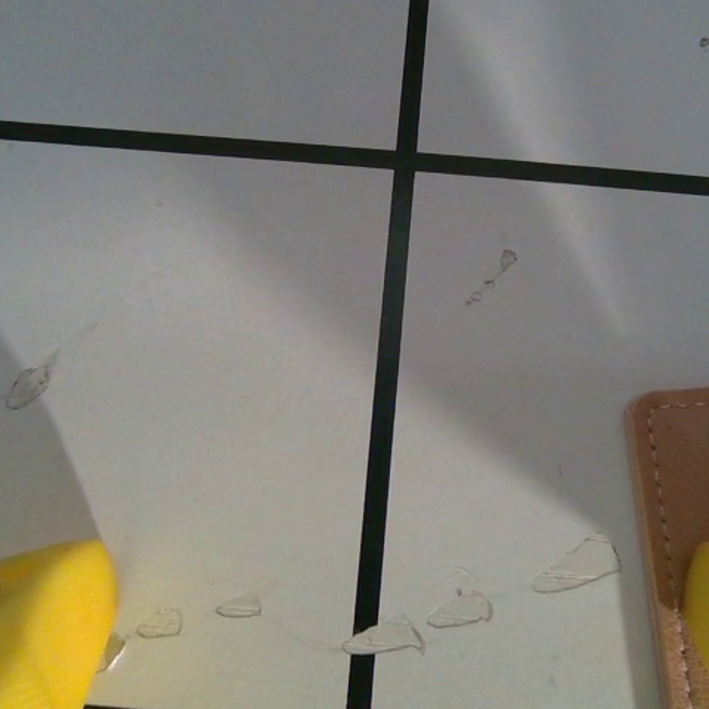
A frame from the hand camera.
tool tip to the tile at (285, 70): 9.6 cm.
